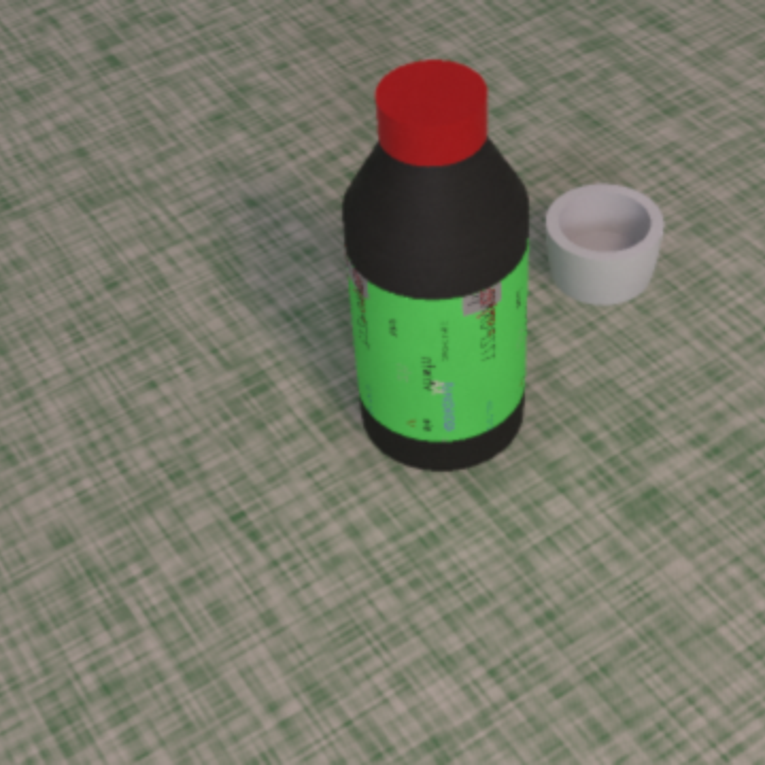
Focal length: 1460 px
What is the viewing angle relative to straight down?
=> 43°
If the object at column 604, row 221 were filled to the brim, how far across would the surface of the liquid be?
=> 0.032 m
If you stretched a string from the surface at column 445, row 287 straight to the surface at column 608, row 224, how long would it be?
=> 0.140 m
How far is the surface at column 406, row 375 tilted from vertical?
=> 0°
